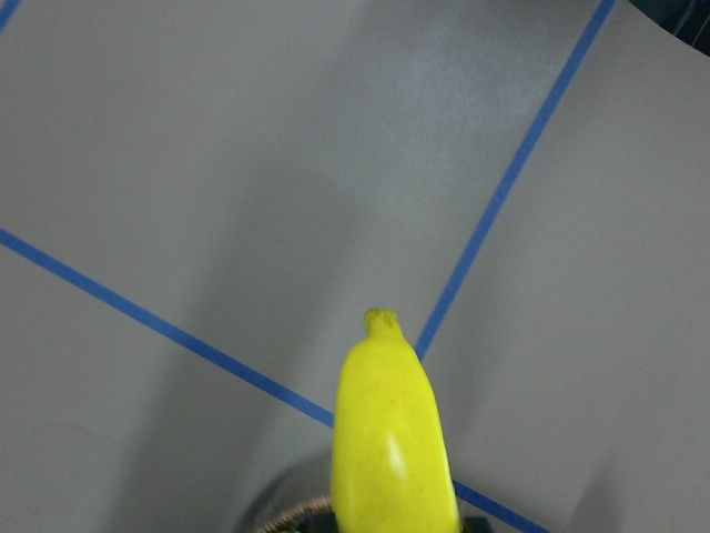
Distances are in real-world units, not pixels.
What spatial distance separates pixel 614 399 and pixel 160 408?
1.149 feet

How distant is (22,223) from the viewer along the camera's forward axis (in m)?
0.390

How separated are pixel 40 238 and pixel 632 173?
18.39 inches

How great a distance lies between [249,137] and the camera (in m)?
0.401

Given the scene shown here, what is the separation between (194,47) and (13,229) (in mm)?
198

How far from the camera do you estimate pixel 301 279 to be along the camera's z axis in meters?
0.396

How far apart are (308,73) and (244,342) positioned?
0.710 feet

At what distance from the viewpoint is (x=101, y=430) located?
1.261 ft

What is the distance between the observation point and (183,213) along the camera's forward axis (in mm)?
396

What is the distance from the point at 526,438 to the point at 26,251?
1.345 ft

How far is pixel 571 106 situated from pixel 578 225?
0.097m

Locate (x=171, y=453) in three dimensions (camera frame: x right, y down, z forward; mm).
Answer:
(-138, 142, 385)

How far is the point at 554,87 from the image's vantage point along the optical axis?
41.2 cm

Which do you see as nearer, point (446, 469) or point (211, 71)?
point (446, 469)

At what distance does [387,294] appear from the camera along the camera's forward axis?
1.306ft

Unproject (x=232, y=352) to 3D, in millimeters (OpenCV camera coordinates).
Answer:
(-94, 67, 391)

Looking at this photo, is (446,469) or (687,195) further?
(687,195)

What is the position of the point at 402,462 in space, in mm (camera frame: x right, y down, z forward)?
(13, 55, 141)

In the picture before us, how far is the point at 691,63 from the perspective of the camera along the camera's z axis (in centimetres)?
41.7

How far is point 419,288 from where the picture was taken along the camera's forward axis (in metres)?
0.399
